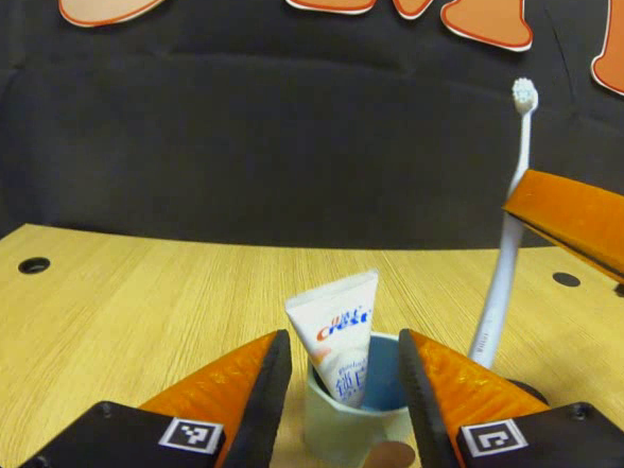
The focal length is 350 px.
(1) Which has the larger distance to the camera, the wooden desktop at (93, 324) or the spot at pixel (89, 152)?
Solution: the spot at pixel (89, 152)
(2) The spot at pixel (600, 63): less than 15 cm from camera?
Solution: no
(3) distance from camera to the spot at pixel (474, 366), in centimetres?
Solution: 10.8 cm
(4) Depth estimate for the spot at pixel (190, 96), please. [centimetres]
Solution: 42.5 cm
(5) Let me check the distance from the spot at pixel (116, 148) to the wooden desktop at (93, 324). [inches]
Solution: 12.0 in
